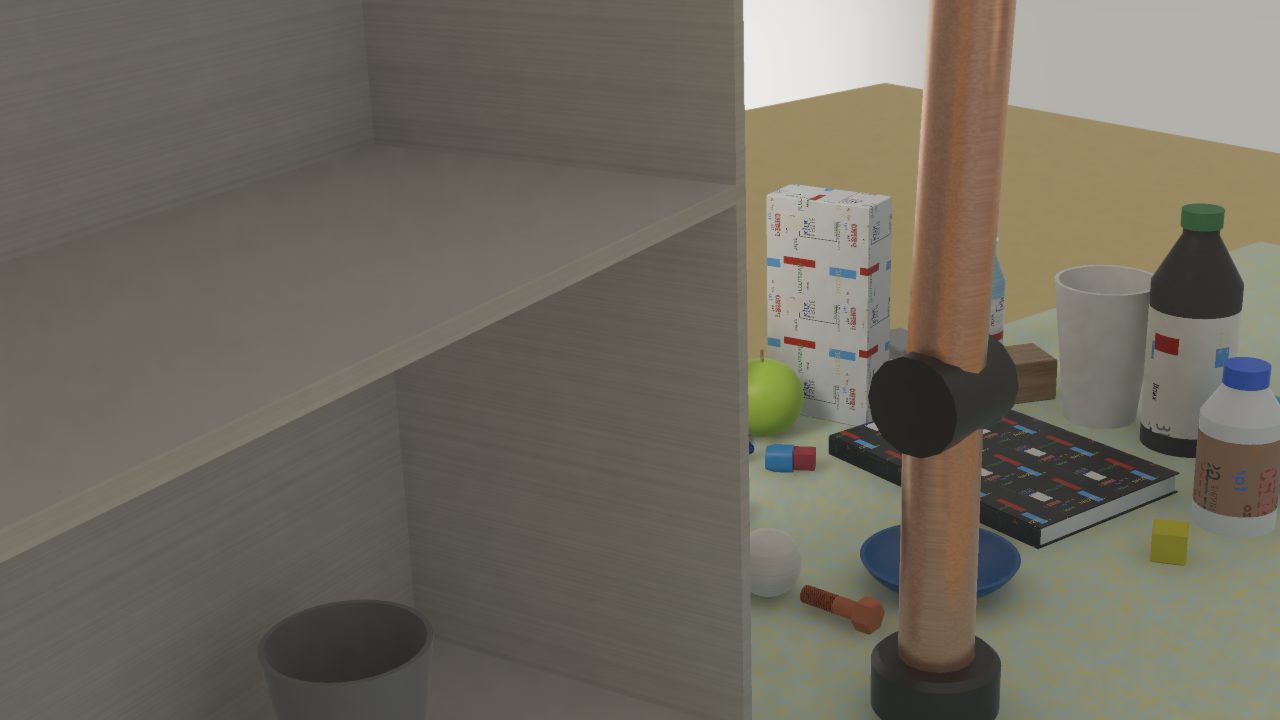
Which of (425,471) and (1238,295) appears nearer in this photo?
(425,471)

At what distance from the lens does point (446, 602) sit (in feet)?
3.308

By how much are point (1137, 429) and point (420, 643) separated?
68.4 centimetres

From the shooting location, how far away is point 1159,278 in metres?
1.245

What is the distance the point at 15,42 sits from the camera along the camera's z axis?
2.361 feet

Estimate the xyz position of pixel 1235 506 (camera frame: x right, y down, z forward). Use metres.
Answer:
(0.396, 0.097, 1.130)

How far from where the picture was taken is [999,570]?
108.4 cm

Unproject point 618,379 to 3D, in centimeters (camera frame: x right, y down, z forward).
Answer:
(-1.1, 1.0, 88.9)

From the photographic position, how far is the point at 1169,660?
99.0 centimetres

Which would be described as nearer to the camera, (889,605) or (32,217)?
(32,217)

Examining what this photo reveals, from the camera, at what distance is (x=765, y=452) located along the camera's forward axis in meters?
1.259

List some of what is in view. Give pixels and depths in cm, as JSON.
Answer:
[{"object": "block", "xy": [1169, 542], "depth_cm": 109.8}, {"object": "box", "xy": [829, 294], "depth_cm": 131.9}]

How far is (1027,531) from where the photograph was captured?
3.724 ft

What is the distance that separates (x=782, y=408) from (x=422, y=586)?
38.6 centimetres

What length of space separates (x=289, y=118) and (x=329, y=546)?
241mm

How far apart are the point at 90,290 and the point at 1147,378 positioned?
0.841 meters

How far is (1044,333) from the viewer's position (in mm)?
1536
